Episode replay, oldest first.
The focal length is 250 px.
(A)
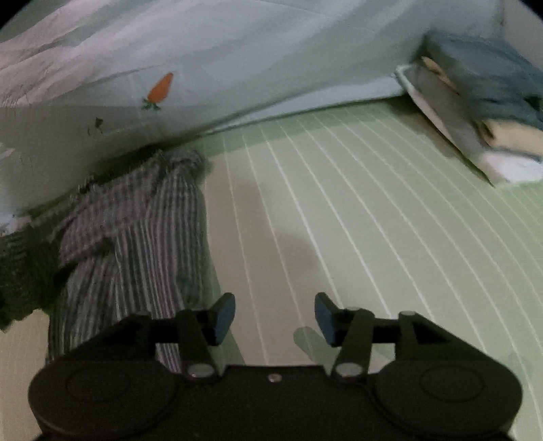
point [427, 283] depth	21.2 centimeters
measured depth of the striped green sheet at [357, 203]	29.6 centimeters
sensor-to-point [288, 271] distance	24.8 centimeters
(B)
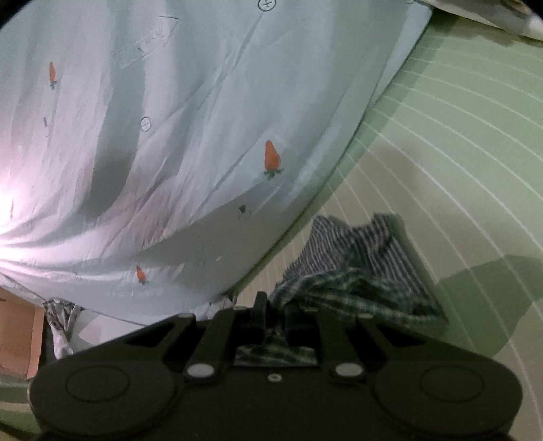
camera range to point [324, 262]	42.9 centimeters
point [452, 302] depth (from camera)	22.5 centimeters
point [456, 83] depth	28.5 centimeters
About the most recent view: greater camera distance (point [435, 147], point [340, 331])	point [435, 147]
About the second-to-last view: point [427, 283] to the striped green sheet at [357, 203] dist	12.9 centimeters
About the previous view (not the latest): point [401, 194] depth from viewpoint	29.7 centimeters
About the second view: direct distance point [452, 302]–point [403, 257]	9.6 centimeters
